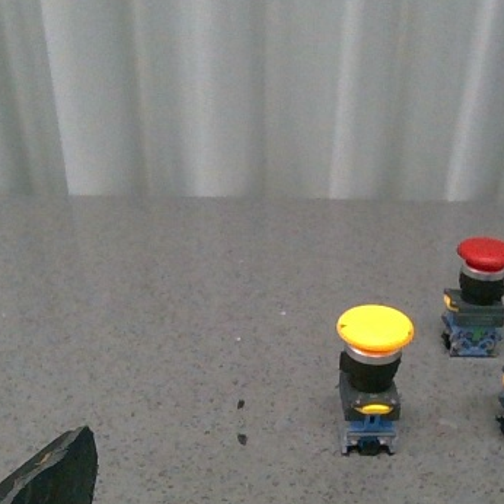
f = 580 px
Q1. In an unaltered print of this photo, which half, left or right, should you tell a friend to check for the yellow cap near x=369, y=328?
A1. right

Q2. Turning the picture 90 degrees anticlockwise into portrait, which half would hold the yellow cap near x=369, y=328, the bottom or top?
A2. top

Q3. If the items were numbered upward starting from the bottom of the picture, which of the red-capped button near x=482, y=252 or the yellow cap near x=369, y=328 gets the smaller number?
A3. the yellow cap

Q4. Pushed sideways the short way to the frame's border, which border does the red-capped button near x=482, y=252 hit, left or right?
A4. right

